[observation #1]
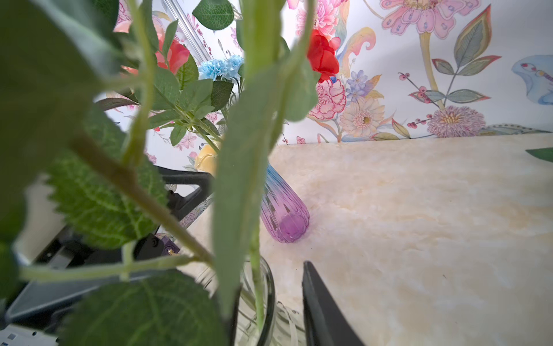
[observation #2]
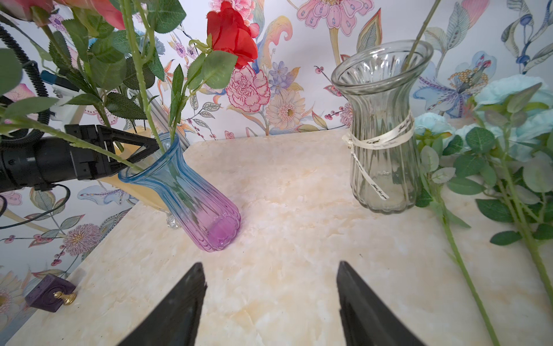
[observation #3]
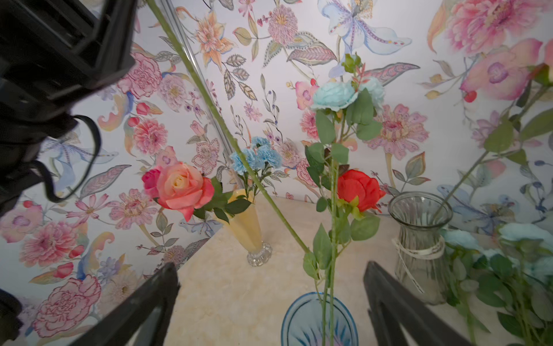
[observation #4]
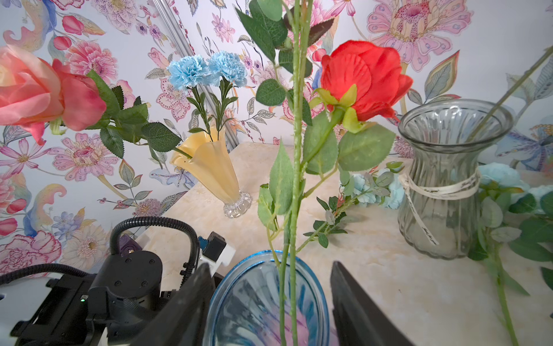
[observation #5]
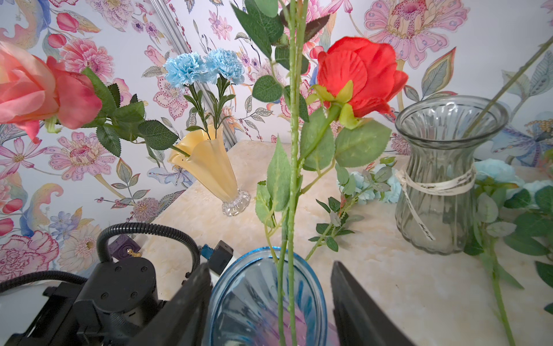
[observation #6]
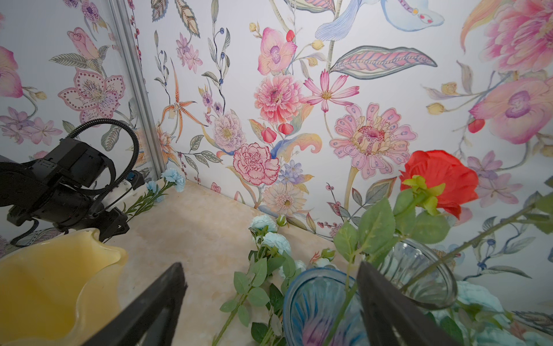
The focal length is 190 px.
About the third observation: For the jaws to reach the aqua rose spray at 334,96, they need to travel 8.6cm to the right, 4.9cm up and 21.5cm forward.
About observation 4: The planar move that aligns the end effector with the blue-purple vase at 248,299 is 2.1cm to the left and 9.8cm down.
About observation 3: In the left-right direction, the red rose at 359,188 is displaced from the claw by 14.0cm to the right.
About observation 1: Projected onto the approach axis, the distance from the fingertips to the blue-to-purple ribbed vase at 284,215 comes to 26.7cm.
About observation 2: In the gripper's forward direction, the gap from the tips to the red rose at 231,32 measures 21.6cm.
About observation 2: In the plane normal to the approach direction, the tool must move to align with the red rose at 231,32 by 5.0cm to the left and 11.8cm up.
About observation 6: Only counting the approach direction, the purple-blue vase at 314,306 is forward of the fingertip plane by 6.5cm.
